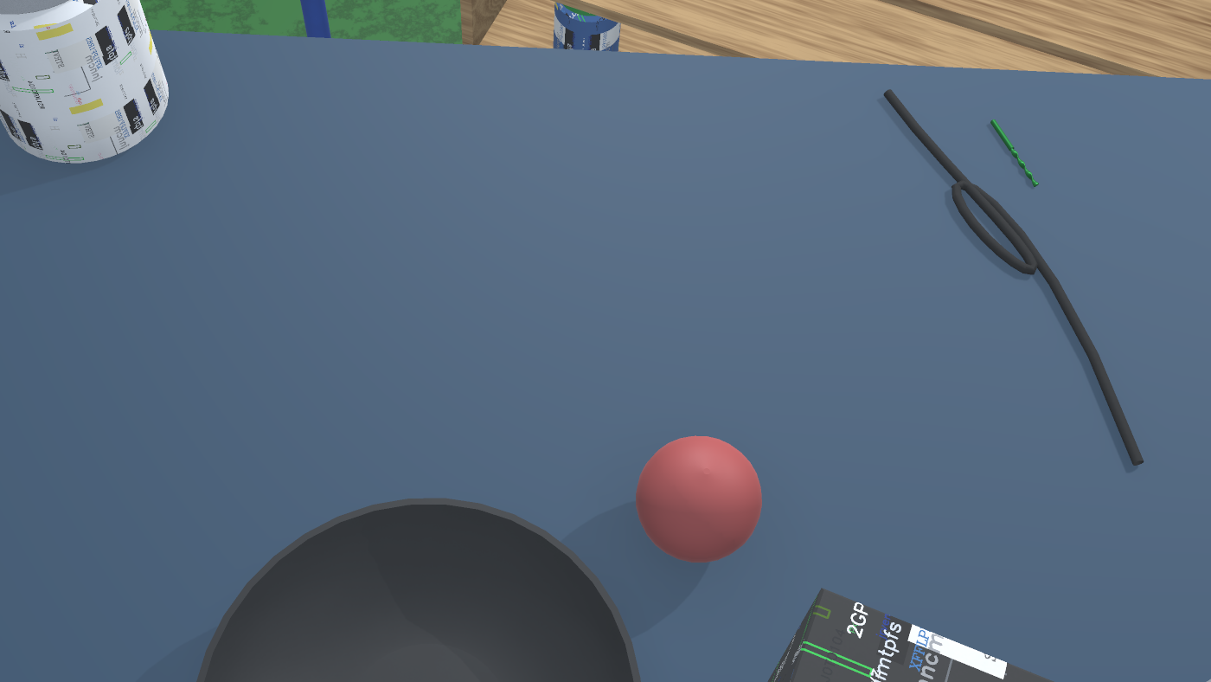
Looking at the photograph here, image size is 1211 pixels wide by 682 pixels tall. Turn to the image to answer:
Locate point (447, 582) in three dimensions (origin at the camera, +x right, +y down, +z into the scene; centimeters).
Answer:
(-7.0, 10.7, 56.3)

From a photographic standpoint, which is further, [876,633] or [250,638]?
[250,638]

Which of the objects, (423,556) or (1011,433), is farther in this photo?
(1011,433)

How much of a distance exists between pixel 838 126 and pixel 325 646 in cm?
40.5

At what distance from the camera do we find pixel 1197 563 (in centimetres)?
60.2

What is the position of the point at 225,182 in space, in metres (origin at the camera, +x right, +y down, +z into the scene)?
(-0.205, -0.086, 0.685)

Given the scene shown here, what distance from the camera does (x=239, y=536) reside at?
581 millimetres

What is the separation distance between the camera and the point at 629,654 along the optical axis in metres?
0.521

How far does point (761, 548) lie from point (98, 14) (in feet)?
1.337

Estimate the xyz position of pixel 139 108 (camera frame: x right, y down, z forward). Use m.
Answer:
(-0.247, -0.123, 0.674)

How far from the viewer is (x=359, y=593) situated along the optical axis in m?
0.556

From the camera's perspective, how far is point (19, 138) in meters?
0.671

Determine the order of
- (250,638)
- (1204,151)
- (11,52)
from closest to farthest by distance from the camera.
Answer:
(250,638) < (11,52) < (1204,151)

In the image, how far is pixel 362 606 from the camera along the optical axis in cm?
55.7

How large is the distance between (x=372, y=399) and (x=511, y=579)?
12.3 cm

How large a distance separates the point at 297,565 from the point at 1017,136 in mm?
471

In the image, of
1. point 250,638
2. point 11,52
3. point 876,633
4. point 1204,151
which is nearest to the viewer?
point 876,633

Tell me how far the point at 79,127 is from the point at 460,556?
0.308 meters

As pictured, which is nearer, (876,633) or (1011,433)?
(876,633)

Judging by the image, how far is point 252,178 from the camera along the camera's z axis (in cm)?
68.7

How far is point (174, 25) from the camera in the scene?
169.4 cm

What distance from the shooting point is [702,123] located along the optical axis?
728 millimetres

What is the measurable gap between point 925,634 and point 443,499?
251 millimetres
